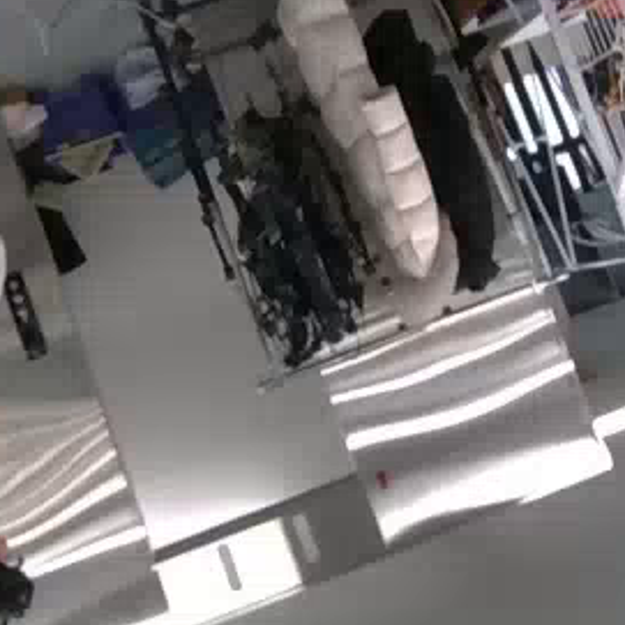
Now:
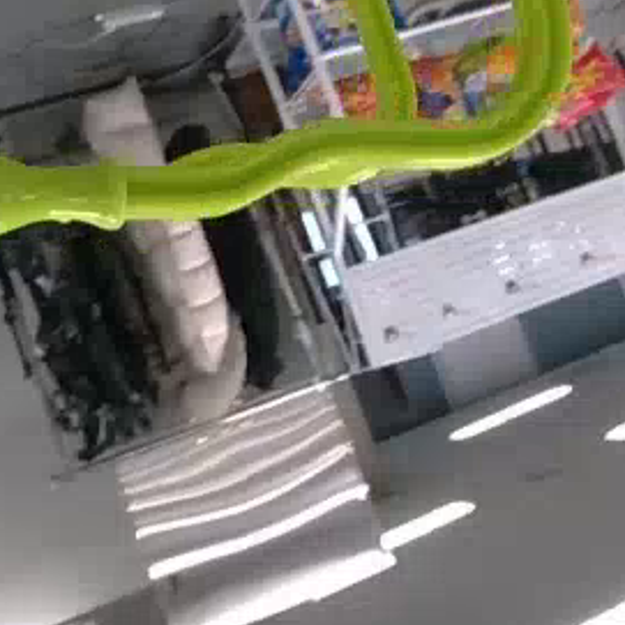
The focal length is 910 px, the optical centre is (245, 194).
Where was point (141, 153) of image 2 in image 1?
[343, 45]
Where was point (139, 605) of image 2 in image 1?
[347, 498]
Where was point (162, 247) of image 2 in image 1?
[366, 146]
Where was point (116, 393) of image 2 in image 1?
[322, 299]
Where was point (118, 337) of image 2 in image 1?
[324, 244]
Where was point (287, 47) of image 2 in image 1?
out of view
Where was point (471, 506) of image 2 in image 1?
out of view
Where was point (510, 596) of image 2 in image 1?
out of view
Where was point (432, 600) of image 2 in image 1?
out of view
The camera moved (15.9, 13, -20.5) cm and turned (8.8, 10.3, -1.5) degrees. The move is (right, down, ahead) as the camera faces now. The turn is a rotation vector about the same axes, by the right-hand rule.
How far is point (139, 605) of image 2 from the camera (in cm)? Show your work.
Same point in image 1: (347, 498)
Lens distortion: small
Without the rotation = (347, 498) rotated by (-8.8, -10.3, 1.5) degrees = (173, 663)
Parallax in y = 663 − 605 = 58 px
Pixels from centre = 663 − 194 = 469 px
Depth = (focal length × move down − pixels from centre × move ahead) / parallax = (910 × 13 − 469 × (-20.5)) / 58 = (11830 − (-9614.5)) / 58 = 21444.5 / 58 = 369.7 cm
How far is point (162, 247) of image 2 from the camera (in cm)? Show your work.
Same point in image 1: (366, 146)
Lens distortion: small
Without the rotation = (366, 146) rotated by (-8.8, -10.3, 1.5) degrees = (201, 287)
Parallax in y = 287 − 247 = 40 px
Pixels from centre = 287 − 194 = 93 px
Depth = (focal length × move down − pixels from centre × move ahead) / parallax = (910 × 13 − 93 × (-20.5)) / 40 = (11830 − (-1906.5)) / 40 = 13736.5 / 40 = 343.4 cm
